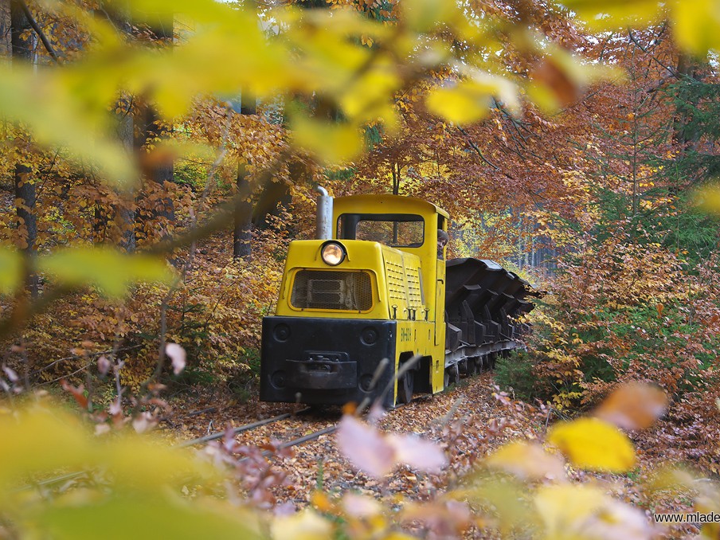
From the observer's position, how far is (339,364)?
360 inches

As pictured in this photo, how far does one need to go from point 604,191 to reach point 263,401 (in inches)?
369

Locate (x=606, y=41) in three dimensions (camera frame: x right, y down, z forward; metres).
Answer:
(5.92, -5.50, 17.18)

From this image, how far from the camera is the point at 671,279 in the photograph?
1168 centimetres

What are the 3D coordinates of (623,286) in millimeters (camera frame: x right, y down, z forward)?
(4121, 256, 11197)

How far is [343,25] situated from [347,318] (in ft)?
28.2

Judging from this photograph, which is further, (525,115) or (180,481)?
(525,115)

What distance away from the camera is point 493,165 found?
1985 cm

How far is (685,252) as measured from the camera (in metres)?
13.2

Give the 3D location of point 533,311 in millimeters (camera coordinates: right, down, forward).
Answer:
(4392, 1040, 18142)

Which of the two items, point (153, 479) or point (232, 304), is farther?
point (232, 304)

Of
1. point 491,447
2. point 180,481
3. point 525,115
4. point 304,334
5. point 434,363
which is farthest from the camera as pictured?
point 525,115

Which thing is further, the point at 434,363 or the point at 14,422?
the point at 434,363

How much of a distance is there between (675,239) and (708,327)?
5282 millimetres

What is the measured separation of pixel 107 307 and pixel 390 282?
4.18 metres

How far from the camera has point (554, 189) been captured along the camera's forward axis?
62.9 feet

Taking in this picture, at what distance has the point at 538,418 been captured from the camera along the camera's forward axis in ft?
28.3

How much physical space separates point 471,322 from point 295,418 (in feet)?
21.3

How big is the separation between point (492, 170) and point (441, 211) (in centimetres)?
897

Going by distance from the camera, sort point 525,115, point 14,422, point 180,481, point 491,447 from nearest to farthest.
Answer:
point 14,422, point 180,481, point 491,447, point 525,115

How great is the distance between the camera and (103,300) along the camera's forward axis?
9.53 metres

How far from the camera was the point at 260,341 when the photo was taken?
12.4 meters

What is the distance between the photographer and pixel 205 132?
10.1 metres
